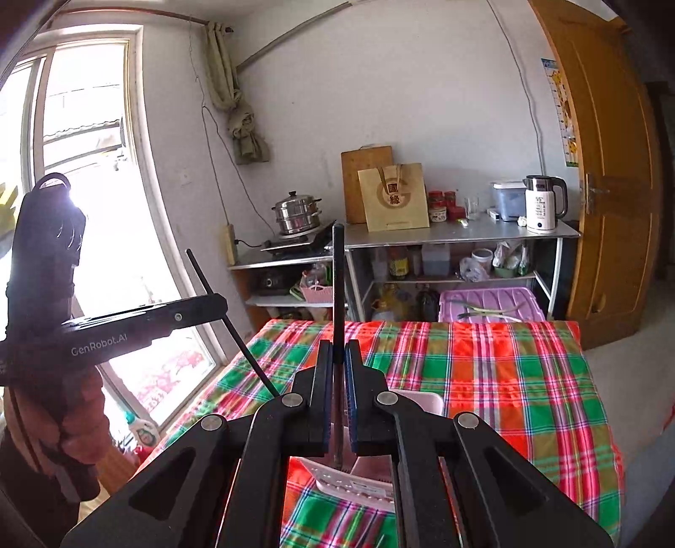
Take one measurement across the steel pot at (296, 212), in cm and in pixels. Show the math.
Actual span ≈ 24.1 cm
Edge pixels: (276, 218), (317, 205)
Span in the image = √((317 - 276)² + (218 - 205)²) = 43 px
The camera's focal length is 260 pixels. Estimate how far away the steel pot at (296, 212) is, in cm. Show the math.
Distance = focal length · actual span / span in the image = 260 · 24.1 / 43 = 145.7 cm
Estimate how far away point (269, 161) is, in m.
1.589
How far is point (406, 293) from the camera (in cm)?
158.7
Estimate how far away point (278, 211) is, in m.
1.393
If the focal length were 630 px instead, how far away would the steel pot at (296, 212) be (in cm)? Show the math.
Distance = focal length · actual span / span in the image = 630 · 24.1 / 43 = 353.1 cm
